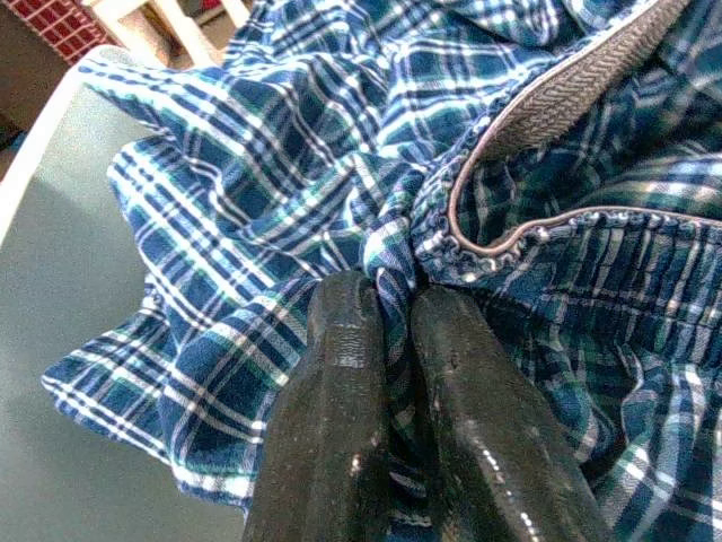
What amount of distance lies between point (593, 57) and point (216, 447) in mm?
110

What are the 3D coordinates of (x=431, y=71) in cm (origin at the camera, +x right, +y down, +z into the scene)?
(1.8, -5.5, 12.7)

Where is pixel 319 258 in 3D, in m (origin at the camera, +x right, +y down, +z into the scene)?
(-0.011, -0.003, 0.109)

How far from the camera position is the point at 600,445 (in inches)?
3.29

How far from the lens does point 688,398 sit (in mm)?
87

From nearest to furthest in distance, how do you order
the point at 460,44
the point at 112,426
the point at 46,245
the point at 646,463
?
1. the point at 646,463
2. the point at 112,426
3. the point at 460,44
4. the point at 46,245

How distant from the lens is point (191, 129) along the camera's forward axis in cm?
11.9

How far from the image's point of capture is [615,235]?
9.2 centimetres

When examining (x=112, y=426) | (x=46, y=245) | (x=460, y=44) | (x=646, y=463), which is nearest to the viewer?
(x=646, y=463)

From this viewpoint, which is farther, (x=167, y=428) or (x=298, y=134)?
(x=298, y=134)

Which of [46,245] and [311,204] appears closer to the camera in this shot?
[311,204]

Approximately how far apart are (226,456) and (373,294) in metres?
0.046

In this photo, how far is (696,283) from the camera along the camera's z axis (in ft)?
0.298

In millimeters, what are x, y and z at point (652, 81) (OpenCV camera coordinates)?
(67, -44, 106)

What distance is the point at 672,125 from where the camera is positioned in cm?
10.7

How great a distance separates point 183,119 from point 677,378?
0.130 m

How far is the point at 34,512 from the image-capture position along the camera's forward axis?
0.494 feet

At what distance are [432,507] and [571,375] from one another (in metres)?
0.045

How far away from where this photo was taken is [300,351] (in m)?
0.100

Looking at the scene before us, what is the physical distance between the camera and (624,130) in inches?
4.25

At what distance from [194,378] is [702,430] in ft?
0.318

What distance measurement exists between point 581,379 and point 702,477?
2.5 cm

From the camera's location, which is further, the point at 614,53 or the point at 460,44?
the point at 460,44
